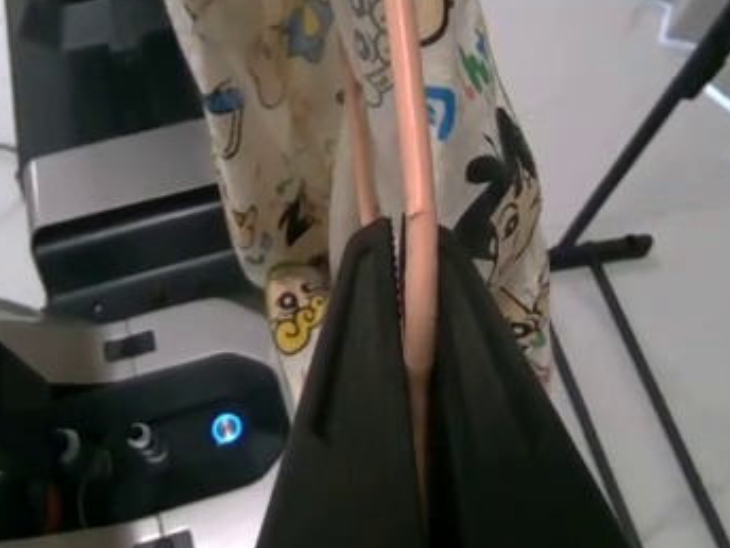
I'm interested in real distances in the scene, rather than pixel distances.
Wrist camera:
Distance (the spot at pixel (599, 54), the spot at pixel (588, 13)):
0.14m
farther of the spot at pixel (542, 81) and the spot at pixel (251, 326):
The spot at pixel (542, 81)
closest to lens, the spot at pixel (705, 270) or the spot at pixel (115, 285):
The spot at pixel (115, 285)
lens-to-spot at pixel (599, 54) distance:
1.64m
